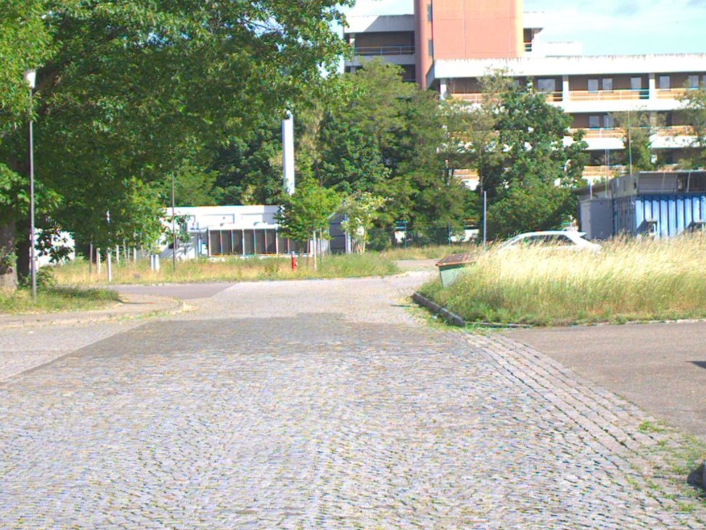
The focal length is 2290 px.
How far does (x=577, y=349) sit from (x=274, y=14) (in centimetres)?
2620

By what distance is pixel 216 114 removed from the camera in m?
56.1

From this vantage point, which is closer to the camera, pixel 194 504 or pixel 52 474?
pixel 194 504

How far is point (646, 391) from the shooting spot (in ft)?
73.6

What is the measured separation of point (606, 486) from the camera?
14406 millimetres

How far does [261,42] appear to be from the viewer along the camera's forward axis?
174ft

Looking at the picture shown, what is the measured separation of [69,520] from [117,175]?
156ft

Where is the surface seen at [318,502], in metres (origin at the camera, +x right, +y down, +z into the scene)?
(-0.20, 1.37, 13.26)

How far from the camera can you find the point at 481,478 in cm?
1497

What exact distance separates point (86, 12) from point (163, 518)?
132 ft

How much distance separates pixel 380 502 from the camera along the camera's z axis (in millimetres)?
13409

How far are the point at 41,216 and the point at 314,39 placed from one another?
7.83 metres

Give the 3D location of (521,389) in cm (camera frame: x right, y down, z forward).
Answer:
(172, 127, 2338)

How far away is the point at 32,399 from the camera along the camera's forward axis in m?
22.0

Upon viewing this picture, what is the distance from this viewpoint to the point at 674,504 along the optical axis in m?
13.5

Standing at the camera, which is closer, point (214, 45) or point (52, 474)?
point (52, 474)

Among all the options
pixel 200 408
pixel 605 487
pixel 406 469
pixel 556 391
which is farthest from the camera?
pixel 556 391

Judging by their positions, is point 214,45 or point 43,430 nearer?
point 43,430

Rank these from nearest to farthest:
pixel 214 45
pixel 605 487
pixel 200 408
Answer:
pixel 605 487 < pixel 200 408 < pixel 214 45

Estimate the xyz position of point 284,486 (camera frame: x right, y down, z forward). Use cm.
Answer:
(-42, 135, 1405)

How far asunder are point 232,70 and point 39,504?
130 feet

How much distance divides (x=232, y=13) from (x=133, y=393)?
30.6 meters

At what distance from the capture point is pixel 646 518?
12.9m
